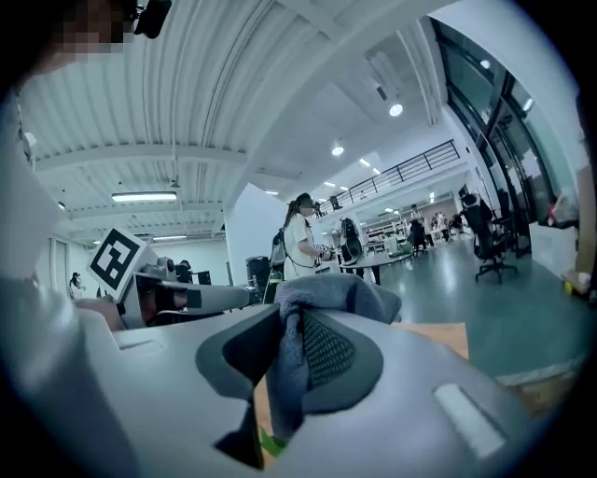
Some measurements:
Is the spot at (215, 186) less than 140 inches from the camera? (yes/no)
yes
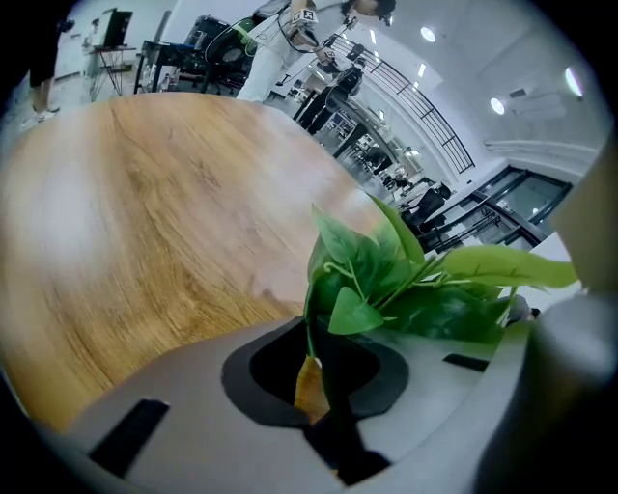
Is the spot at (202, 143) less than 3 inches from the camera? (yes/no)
no
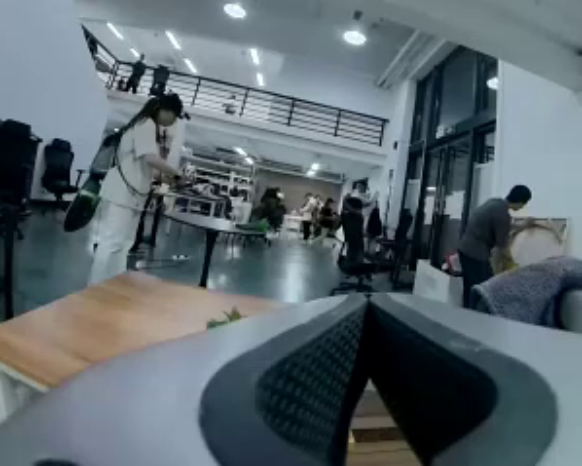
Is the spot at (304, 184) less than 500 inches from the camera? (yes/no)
yes
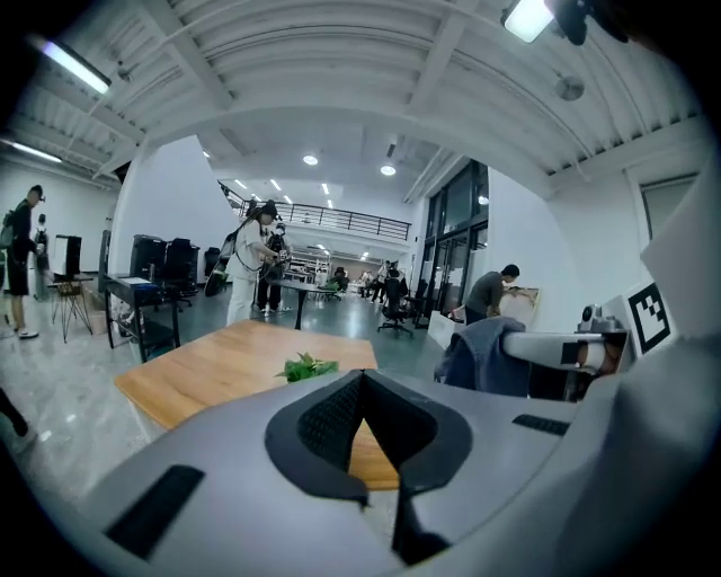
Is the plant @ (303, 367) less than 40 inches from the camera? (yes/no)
yes
